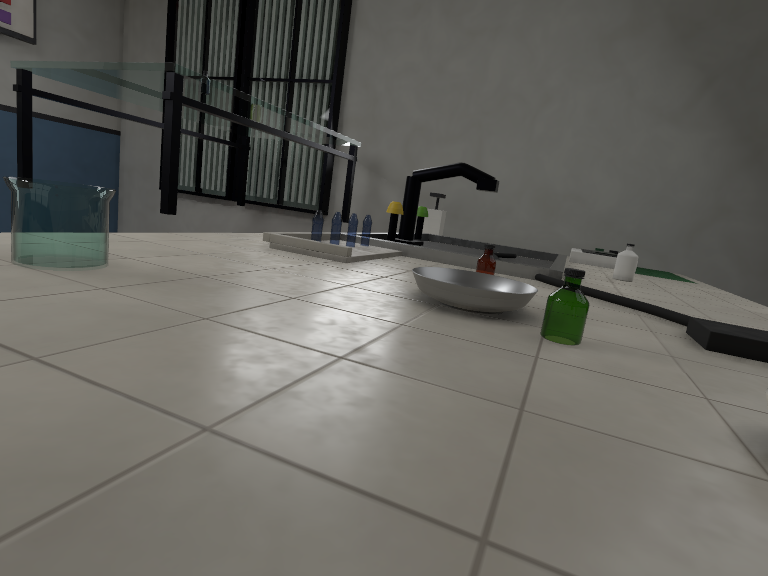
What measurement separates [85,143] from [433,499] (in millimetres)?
6638

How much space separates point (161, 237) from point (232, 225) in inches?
160.77

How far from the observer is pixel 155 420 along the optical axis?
35.3 cm

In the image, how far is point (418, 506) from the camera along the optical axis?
0.966ft

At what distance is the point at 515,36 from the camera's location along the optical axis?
3.85 m

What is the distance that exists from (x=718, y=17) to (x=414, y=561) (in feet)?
14.72

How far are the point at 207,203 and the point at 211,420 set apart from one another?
18.167 ft

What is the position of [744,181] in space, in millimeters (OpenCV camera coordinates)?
(2726, -805, 3350)

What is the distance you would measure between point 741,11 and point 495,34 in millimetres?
1778

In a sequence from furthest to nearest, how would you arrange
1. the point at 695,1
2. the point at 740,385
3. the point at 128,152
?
the point at 128,152
the point at 695,1
the point at 740,385

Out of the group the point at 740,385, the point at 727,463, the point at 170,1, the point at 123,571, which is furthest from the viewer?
the point at 170,1

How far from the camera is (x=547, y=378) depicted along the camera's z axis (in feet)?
1.92

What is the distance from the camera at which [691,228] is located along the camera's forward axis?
3.51m

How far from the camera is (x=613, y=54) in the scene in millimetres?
3586

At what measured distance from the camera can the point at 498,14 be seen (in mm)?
3886

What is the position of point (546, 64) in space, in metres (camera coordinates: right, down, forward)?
(1.388, -1.909, 3.783)

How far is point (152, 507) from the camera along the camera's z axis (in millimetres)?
260

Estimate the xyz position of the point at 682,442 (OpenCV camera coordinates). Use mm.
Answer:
(302, 156, 448)

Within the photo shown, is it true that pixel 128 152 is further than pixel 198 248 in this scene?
Yes

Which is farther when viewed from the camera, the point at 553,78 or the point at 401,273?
the point at 553,78

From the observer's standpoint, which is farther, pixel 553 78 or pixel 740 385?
pixel 553 78

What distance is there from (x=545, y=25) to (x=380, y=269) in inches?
137.81

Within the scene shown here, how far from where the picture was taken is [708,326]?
0.93 m
